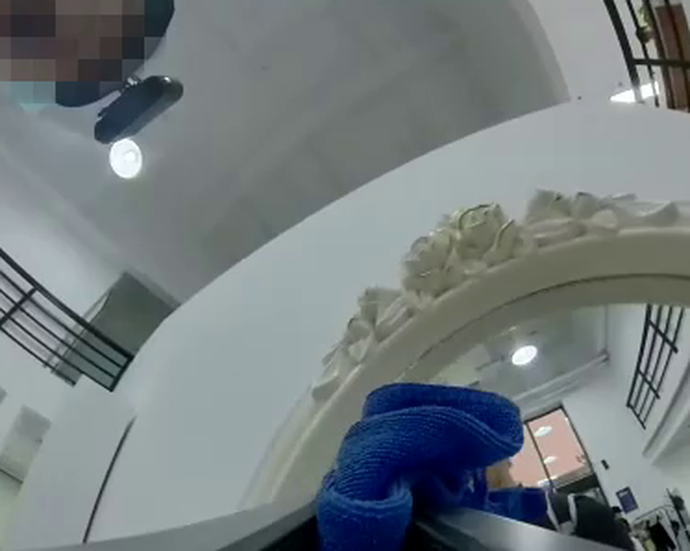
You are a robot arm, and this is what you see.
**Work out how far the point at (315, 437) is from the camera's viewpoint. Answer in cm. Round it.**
18

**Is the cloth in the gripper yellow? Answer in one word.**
No

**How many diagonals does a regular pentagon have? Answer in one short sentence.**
A regular pentagon has five diagonals.

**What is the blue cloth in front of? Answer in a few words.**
An ornate mirror frame

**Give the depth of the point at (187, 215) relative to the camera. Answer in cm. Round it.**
375

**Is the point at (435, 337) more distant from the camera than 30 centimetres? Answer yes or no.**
no

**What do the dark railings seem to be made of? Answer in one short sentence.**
They seem to be made of metal.

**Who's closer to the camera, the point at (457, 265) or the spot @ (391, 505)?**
spot @ (391, 505)

